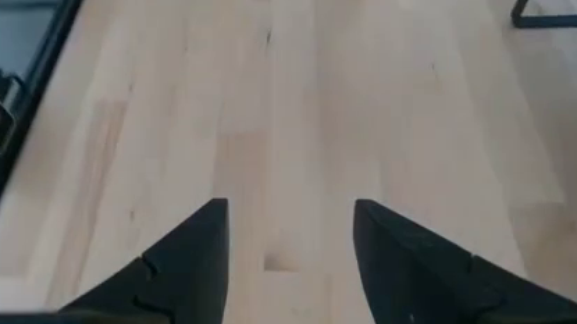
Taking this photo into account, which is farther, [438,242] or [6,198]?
[6,198]

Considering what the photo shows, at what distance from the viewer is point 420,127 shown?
0.412 metres

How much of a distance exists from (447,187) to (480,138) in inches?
2.43

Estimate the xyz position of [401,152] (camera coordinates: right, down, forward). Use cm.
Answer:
(9.6, -0.9, 39.7)

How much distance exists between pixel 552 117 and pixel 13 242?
0.475 m

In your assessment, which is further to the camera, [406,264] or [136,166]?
[136,166]

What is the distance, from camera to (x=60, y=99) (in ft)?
1.456

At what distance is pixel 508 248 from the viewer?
34.8 centimetres

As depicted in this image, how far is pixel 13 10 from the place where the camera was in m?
1.852

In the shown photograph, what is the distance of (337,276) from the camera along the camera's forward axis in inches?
13.34

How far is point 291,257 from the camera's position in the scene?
34.6 cm

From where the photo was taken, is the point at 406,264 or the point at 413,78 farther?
the point at 413,78

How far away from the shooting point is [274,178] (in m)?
0.386

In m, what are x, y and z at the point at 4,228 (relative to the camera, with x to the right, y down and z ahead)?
(-0.239, 0.056, 0.365)

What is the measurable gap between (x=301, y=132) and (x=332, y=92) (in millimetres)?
57

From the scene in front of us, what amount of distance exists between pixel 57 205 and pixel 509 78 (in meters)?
0.429

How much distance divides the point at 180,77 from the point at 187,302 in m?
0.417

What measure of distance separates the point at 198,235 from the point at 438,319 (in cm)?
4.2

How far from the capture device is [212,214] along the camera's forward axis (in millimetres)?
94

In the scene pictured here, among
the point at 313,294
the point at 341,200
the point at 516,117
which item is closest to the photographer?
the point at 313,294

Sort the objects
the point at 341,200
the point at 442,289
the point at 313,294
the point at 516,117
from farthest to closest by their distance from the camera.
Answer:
the point at 516,117 → the point at 341,200 → the point at 313,294 → the point at 442,289

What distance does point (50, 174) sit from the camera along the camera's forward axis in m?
0.393

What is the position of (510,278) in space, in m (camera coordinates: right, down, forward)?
(0.033, 0.018, 0.071)
